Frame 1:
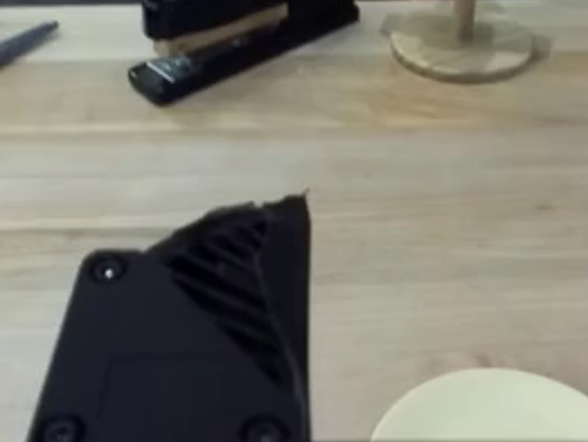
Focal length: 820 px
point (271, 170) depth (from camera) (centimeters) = 49
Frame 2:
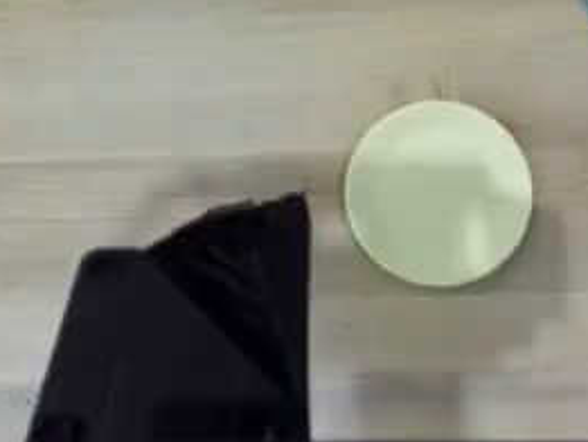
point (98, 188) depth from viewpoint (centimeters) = 52
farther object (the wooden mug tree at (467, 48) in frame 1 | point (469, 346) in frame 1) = wooden mug tree at (467, 48) in frame 1
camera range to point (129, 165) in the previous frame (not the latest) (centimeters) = 49
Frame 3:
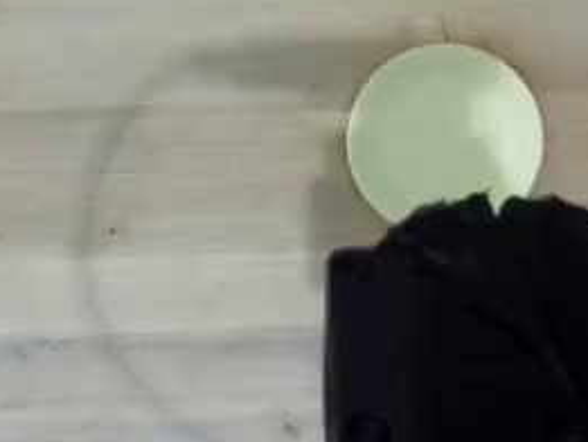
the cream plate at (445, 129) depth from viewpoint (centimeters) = 49
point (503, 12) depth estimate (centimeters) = 48
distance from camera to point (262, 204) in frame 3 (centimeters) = 50
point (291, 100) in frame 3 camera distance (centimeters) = 49
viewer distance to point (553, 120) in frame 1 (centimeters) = 52
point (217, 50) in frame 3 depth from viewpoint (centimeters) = 49
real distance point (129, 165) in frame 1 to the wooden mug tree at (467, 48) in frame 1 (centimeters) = 25
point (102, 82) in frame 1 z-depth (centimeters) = 56
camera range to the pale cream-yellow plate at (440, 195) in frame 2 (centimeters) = 51
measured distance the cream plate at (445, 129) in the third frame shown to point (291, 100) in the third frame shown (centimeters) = 9
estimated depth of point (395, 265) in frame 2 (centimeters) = 51
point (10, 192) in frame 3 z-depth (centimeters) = 50
